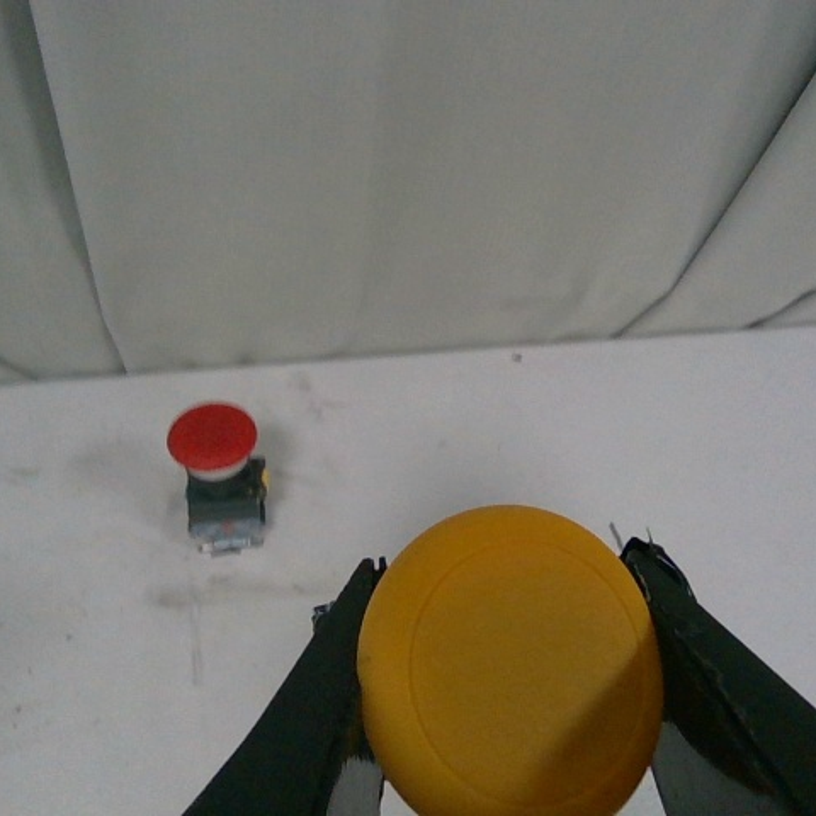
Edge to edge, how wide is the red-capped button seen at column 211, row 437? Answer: roughly 3.7 centimetres
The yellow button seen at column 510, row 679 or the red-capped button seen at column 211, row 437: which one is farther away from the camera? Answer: the red-capped button
